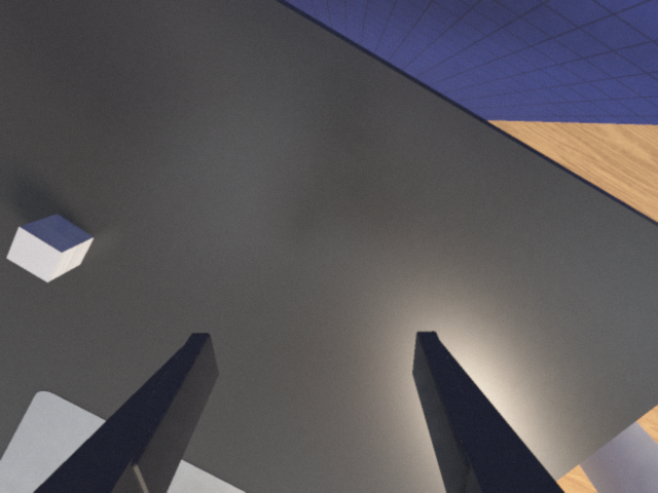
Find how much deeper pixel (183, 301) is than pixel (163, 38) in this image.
Close to 5.0 centimeters.
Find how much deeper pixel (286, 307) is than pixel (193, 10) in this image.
Close to 5.2 centimeters.
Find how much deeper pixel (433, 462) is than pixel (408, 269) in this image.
Close to 5.6 centimeters.
